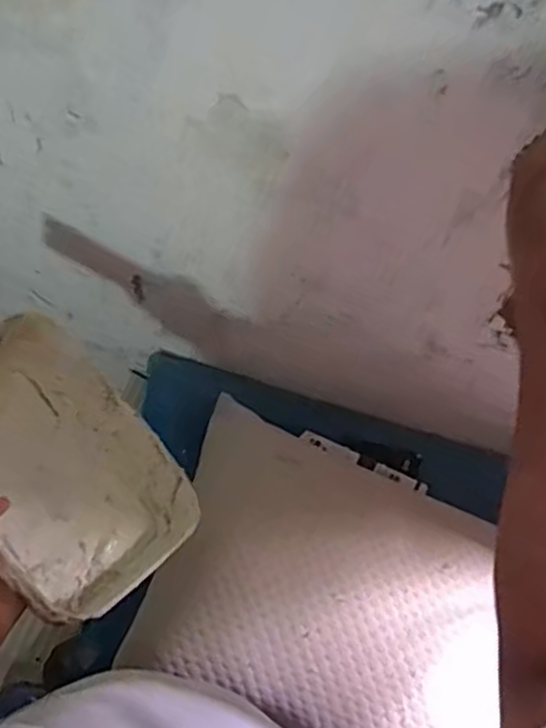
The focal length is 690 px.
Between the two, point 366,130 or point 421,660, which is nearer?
point 366,130

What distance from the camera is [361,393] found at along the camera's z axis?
0.907 m

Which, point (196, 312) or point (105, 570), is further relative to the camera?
point (196, 312)

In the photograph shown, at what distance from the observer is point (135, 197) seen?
678 millimetres

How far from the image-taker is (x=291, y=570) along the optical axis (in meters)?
0.721

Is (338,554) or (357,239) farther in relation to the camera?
(338,554)

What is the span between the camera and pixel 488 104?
49.2 cm

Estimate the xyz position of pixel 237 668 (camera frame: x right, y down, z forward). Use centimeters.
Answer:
(-3.6, 30.7, 68.1)

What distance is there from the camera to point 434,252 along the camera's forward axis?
2.093 feet

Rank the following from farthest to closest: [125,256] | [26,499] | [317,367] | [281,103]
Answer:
[317,367] > [125,256] > [26,499] > [281,103]

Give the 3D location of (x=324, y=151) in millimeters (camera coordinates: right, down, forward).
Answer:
(40, -171, 562)

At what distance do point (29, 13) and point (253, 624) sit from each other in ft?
1.901

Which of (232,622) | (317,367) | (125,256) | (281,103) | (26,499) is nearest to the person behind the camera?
(281,103)

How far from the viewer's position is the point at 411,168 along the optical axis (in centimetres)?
56.0

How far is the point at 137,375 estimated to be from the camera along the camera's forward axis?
1.009 m

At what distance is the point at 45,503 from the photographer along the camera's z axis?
2.007 ft

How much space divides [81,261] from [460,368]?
0.459 m

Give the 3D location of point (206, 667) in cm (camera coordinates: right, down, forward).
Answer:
(-6.7, 30.5, 67.6)

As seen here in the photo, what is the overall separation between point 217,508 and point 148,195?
34.8 centimetres

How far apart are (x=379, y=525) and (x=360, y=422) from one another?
0.211m

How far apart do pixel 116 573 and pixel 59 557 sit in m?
0.061

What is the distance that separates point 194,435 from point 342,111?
530mm

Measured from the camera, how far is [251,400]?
96.0 cm
